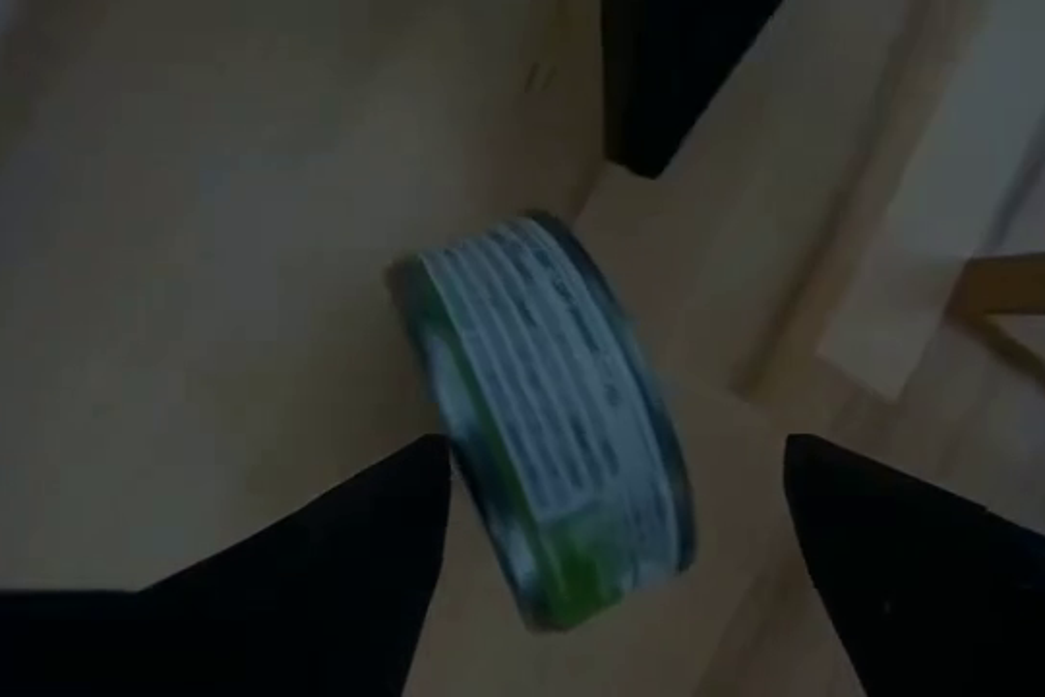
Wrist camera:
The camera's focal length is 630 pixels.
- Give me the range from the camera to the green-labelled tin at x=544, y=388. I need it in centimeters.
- 9.7 centimeters
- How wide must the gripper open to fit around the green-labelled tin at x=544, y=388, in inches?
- 1.3 inches
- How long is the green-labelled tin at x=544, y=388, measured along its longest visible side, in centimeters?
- 6.6 centimeters
